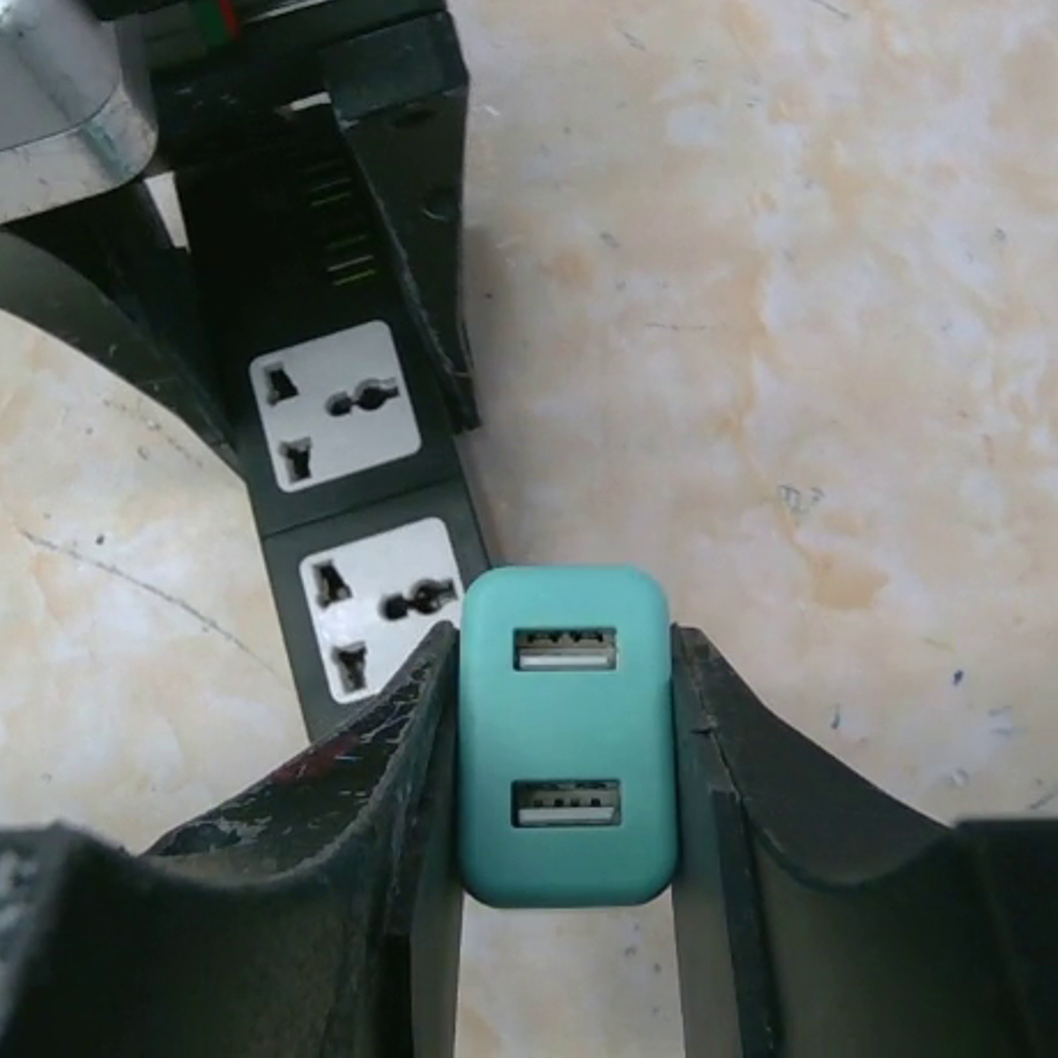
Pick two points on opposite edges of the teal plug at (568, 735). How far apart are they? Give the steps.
Actual size ≈ 3.8 cm
Edge pixels: (568, 569), (568, 907)
Apparent size = 907 - 569 = 338 px
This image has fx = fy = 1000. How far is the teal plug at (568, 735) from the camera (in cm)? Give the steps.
Distance = focal length · actual size / apparent size = 1000 · 3.8 / 338 = 11.2 cm
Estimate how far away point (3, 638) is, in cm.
25.5
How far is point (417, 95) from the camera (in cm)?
15.1
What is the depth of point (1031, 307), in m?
0.274
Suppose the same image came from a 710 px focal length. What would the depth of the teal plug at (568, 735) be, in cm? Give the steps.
Distance = focal length · actual size / apparent size = 710 · 3.8 / 338 = 8.0 cm
